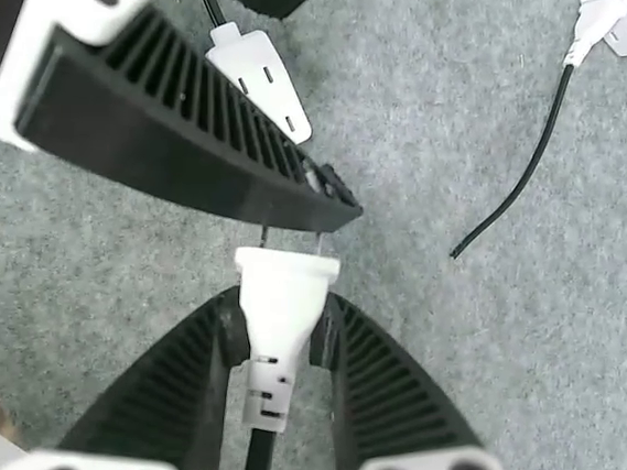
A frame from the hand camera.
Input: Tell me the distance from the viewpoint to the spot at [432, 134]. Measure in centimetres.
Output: 26.4 centimetres
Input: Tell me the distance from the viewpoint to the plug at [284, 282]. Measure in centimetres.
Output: 11.0 centimetres
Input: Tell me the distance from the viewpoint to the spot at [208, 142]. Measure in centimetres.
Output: 8.2 centimetres
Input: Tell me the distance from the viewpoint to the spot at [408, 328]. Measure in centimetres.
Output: 27.6 centimetres
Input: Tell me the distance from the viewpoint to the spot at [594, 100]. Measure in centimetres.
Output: 30.5 centimetres
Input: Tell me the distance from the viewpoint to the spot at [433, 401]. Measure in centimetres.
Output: 9.1 centimetres
